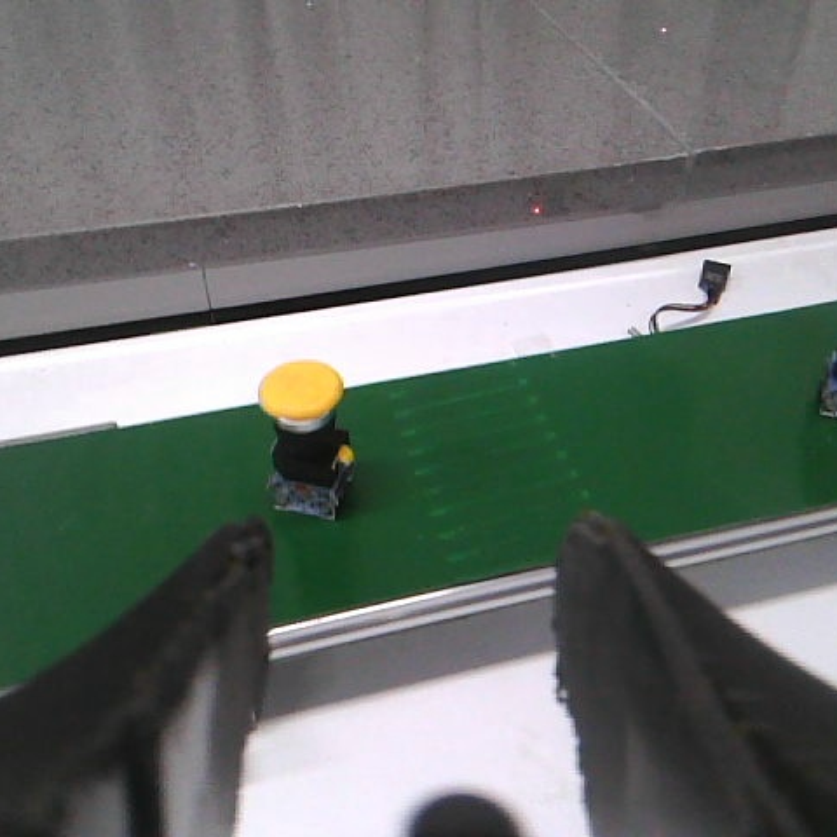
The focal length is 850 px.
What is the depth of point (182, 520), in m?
0.418
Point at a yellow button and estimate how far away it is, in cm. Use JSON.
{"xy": [300, 391], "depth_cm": 39.0}
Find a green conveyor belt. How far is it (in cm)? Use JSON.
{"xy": [687, 431], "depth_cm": 45.8}
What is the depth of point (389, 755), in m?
0.399
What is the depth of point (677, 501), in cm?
42.1
